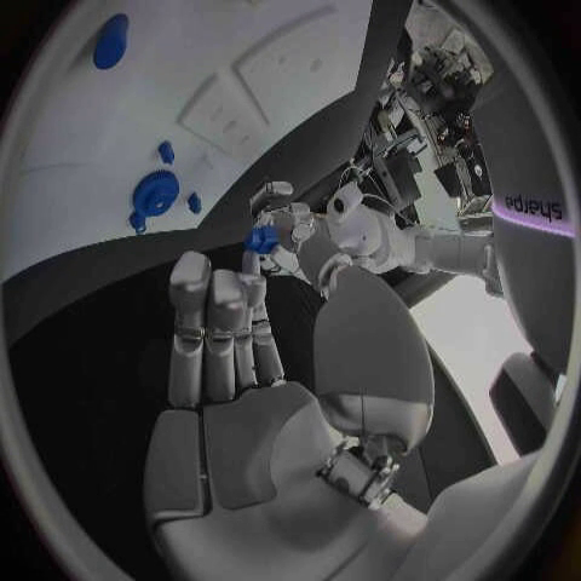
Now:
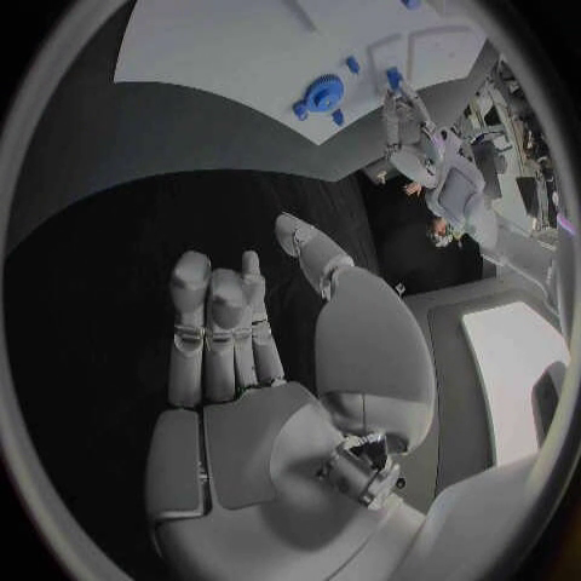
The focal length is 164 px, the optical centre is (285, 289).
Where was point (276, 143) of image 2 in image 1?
[143, 249]
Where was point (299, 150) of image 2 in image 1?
[177, 240]
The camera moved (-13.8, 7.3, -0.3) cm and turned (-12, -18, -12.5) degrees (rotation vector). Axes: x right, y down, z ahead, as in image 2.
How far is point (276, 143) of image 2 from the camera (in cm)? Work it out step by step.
In image 1: (143, 249)
Lens distortion: too large to triangulate
Depth ≈ 27.7 cm
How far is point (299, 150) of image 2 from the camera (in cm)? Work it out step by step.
In image 1: (177, 240)
Lens distortion: too large to triangulate
Depth ≈ 34.0 cm
